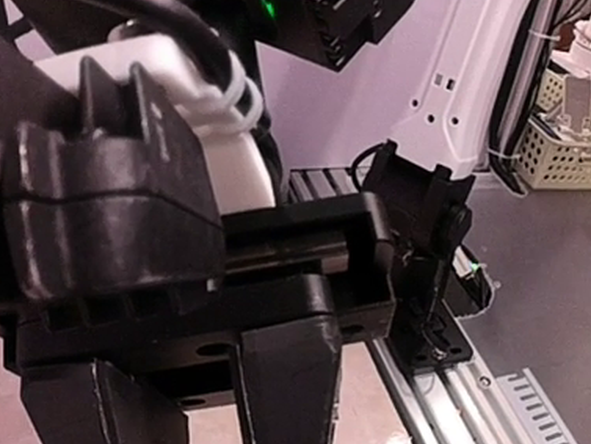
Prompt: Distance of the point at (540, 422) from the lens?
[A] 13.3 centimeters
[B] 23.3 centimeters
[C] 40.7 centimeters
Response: C

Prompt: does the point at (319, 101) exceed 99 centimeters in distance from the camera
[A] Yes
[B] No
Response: B

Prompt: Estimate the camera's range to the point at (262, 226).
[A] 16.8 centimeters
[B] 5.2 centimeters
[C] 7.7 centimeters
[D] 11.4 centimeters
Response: D

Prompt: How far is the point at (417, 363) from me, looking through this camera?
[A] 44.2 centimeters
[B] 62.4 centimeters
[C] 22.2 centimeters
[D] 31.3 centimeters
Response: A

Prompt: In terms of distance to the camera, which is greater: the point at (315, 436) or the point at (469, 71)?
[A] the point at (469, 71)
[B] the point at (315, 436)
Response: A

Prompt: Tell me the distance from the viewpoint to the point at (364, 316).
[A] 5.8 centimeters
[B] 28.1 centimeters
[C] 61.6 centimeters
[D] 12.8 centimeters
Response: D

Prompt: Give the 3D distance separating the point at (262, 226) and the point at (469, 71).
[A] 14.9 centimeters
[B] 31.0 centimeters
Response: B

